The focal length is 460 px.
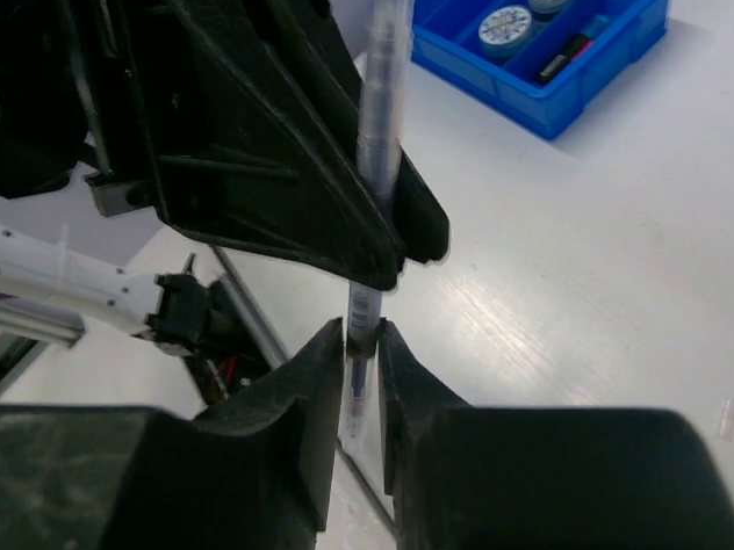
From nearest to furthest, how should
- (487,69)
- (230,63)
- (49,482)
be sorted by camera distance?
(49,482) → (230,63) → (487,69)

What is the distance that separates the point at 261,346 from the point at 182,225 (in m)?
0.478

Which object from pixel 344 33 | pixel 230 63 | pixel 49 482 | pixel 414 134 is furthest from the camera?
pixel 344 33

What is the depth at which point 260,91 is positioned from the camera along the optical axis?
0.115 metres

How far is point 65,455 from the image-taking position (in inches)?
1.28

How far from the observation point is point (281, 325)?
61.5 cm

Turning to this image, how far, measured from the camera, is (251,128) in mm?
125

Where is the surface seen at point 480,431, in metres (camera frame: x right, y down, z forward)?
(0.008, 0.011, 0.033)

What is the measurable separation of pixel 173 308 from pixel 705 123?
605 mm

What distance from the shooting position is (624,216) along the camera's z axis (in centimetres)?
46.1

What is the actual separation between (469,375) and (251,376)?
284 millimetres

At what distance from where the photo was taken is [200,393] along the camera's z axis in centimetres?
63.0

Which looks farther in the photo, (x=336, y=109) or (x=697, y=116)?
(x=697, y=116)

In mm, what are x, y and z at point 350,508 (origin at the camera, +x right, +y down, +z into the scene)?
(-17, 242, 470)

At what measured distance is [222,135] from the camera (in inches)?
5.35

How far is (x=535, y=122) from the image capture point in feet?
1.728

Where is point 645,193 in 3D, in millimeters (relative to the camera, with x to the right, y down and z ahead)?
(287, -85, 460)

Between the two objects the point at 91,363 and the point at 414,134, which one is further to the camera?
the point at 91,363

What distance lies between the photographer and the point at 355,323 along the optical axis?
0.135m

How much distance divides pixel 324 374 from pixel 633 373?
1.311 feet

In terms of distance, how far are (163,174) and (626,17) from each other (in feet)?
1.688

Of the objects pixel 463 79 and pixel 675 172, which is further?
pixel 463 79

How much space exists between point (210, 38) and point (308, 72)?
0.083 feet
